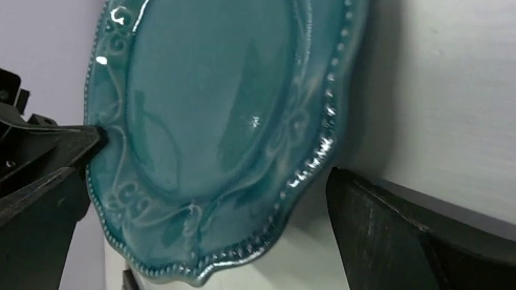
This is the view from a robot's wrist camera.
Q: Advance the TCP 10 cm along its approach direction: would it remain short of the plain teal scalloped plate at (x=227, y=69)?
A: nope
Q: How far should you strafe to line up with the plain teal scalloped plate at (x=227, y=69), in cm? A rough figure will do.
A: right 1 cm
